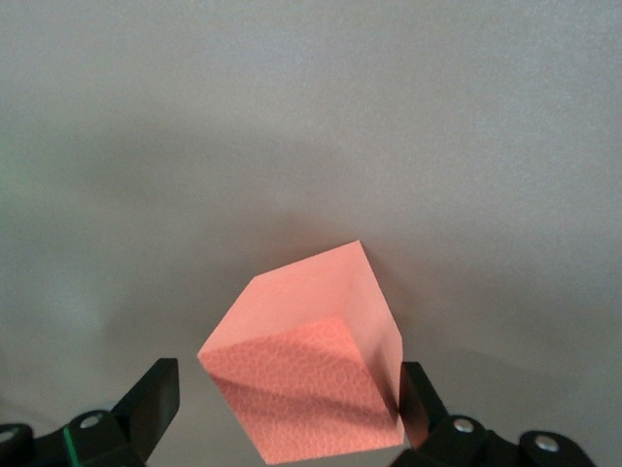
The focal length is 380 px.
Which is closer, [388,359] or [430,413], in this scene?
[430,413]

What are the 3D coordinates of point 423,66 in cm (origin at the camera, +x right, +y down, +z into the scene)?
(4.4, -6.8, 14.9)

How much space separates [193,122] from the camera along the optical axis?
0.17 meters

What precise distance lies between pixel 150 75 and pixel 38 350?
0.20 metres

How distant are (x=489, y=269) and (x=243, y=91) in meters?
0.14

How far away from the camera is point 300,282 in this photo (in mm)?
160

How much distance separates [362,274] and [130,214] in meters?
0.13

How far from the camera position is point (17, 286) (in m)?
0.23

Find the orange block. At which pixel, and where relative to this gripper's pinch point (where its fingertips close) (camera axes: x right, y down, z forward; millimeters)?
(306,354), offset (8, -23, -38)

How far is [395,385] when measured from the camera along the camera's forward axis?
0.489 ft

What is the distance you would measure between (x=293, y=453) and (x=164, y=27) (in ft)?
0.60

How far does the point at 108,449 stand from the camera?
0.09m

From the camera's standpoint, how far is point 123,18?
16.5 cm

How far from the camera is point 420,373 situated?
0.14 metres

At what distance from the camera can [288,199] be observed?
0.18 metres

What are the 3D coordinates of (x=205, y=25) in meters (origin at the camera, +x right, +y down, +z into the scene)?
(-0.046, -0.090, 0.160)

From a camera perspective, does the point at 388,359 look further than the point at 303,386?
Yes
